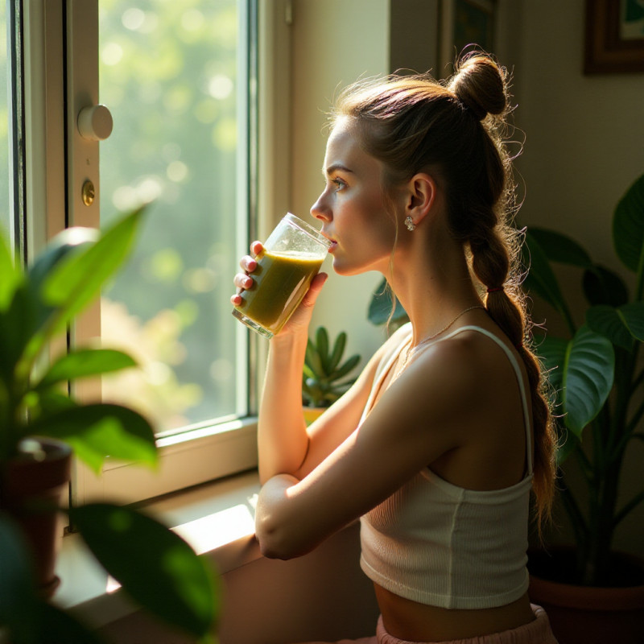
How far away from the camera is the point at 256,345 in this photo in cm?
185

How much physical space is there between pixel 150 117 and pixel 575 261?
1.14 meters

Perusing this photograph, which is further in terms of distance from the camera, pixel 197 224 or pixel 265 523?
pixel 197 224

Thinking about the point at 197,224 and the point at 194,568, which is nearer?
the point at 194,568

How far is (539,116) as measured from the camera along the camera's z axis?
2.26m

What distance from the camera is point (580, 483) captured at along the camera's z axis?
2.24 m

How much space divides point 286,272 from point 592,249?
127 cm

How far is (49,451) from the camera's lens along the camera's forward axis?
606 mm

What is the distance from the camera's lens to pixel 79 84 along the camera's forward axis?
1307mm

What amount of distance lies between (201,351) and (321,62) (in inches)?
30.9

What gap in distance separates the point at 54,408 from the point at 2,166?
2.64 feet

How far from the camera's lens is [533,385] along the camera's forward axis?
1.28m

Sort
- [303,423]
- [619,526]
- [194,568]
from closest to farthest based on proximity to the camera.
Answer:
1. [194,568]
2. [303,423]
3. [619,526]

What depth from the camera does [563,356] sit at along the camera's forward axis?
1.60 metres

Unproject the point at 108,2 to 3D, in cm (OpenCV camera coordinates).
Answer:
(-40, -60, 137)

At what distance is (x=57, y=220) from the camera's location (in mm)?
1300

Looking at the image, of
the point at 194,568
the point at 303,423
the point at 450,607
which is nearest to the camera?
the point at 194,568

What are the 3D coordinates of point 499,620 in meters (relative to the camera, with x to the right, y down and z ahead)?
(0.29, 0.48, 1.18)

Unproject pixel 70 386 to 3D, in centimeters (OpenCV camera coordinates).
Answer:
(-46, 12, 133)

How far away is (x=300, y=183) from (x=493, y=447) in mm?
990

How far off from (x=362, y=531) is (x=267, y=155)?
957 mm

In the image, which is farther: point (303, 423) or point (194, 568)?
point (303, 423)

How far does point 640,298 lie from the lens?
5.76 ft
